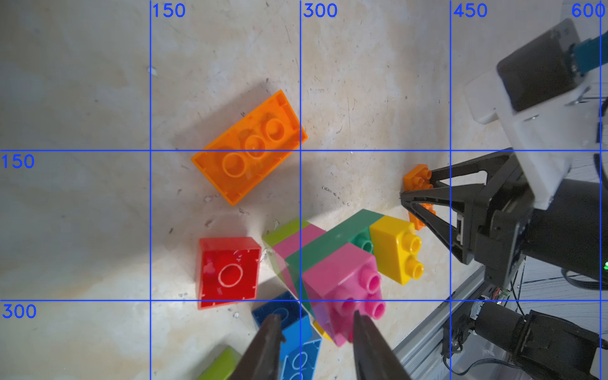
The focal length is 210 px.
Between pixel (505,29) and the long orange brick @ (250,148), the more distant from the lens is pixel (505,29).
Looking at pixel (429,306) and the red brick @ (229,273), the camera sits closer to the red brick @ (229,273).
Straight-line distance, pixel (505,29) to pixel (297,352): 17.3 inches.
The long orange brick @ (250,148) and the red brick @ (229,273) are 2.7 inches apart.
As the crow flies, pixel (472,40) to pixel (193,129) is 12.4 inches.
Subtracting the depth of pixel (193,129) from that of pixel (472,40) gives 5.2 inches.
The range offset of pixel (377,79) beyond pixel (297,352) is 1.0 inches.
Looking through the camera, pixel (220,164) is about 4.5 inches away.
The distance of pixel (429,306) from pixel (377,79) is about 11.5 inches.
